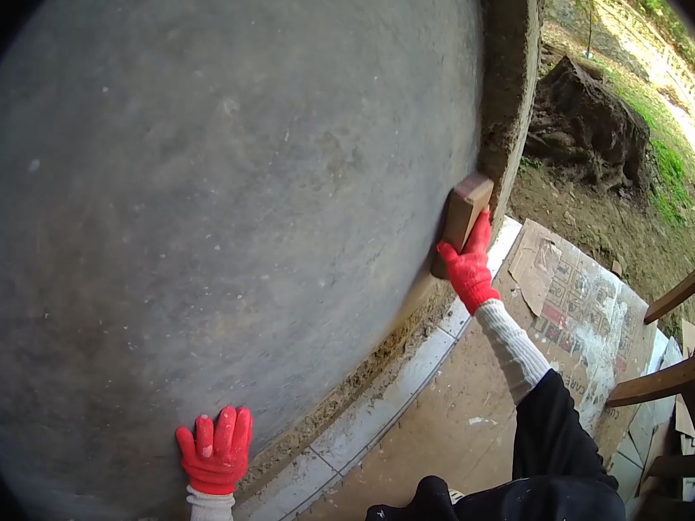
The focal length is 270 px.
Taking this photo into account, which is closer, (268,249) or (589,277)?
(268,249)

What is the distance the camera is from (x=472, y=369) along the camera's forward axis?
0.493 m

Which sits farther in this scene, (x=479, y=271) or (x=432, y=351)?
(x=432, y=351)

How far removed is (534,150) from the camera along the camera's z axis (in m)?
0.785

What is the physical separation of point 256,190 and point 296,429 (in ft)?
1.583

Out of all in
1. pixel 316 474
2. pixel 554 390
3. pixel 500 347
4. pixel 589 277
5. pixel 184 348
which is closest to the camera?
pixel 184 348

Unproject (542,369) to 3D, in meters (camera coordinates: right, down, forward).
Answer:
(0.262, 0.145, 0.265)

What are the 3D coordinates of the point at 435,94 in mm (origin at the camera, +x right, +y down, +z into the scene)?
(83, -161, 211)

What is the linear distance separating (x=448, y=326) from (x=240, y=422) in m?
0.476

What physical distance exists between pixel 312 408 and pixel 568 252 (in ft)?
2.480

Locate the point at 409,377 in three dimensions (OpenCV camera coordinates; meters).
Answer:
(0.134, 0.251, 0.524)

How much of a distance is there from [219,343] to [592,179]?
4.186 feet

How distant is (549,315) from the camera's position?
0.499m

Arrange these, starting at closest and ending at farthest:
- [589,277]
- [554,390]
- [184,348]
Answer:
[184,348], [554,390], [589,277]

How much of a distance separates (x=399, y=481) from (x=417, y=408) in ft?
0.563

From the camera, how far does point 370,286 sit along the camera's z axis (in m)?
0.331

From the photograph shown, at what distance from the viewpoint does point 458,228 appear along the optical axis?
0.379 m

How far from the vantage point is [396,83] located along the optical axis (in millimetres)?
173

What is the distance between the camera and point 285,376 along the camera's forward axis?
30.4 centimetres

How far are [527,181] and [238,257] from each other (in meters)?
0.997

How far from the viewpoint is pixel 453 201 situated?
0.358 m

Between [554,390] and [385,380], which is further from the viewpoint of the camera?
[385,380]

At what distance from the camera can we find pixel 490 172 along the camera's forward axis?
38.3 cm
